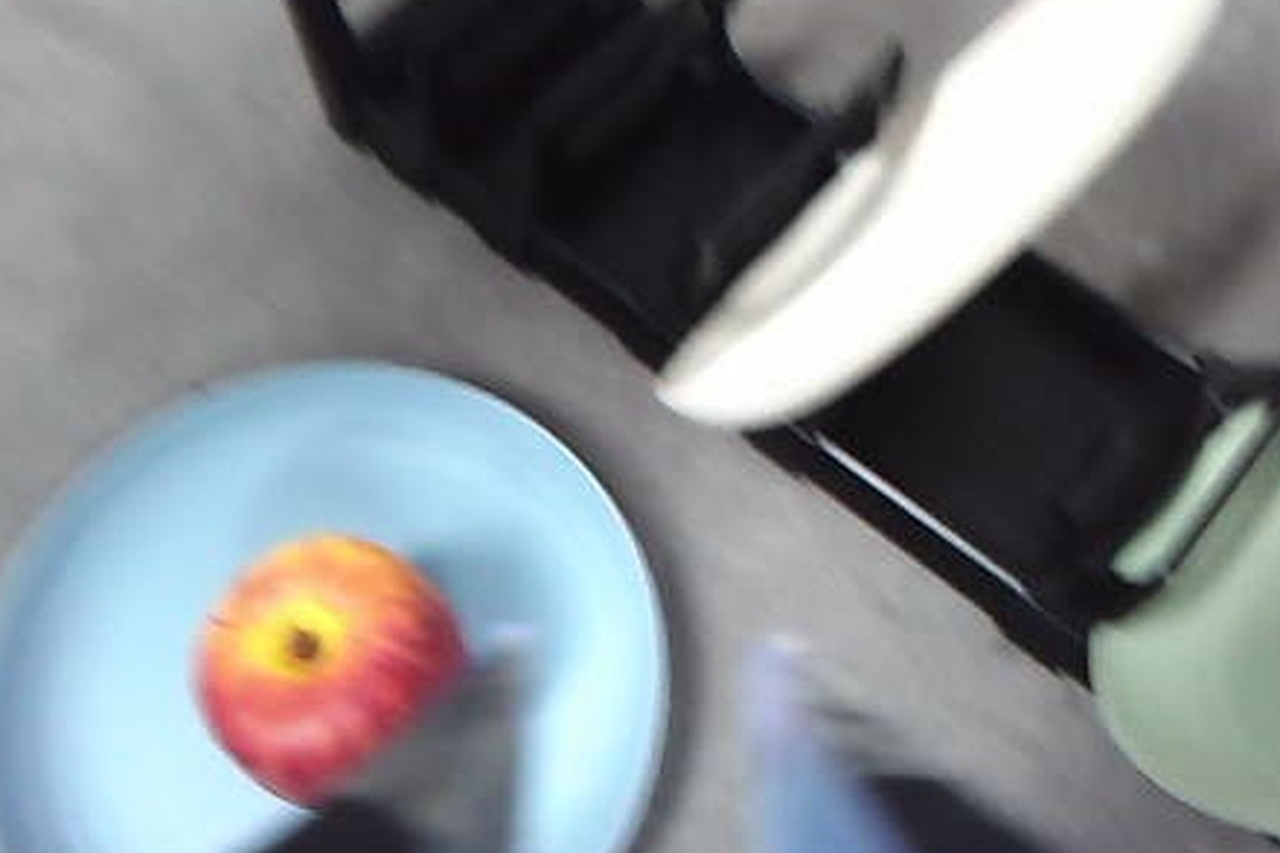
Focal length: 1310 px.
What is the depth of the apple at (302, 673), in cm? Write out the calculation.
Physical span ≈ 6.5 cm
Edges: (228, 748), (411, 565)
Span in pixels = √((411 - 228)² + (748 - 565)²) = 259 px
Depth = focal length × physical span / span in pixels = 1310 × 6.5 / 259 = 32.9 cm
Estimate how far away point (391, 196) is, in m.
0.481
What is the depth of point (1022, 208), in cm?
28.0
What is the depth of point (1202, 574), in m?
0.387
